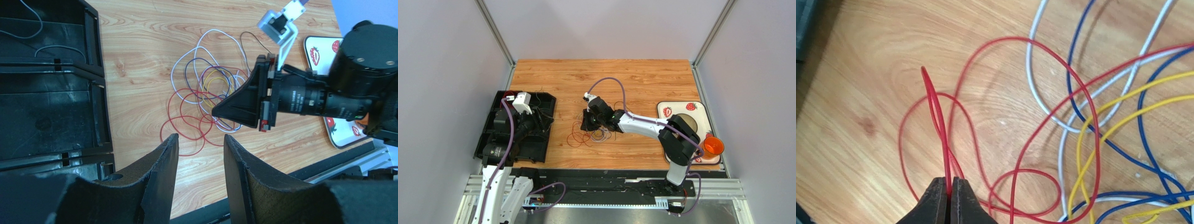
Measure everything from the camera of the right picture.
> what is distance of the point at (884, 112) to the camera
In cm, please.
approx. 25 centimeters
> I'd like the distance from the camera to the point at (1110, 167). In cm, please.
approx. 20 centimeters
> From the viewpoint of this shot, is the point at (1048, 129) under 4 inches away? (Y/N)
N
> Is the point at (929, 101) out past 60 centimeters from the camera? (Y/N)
N
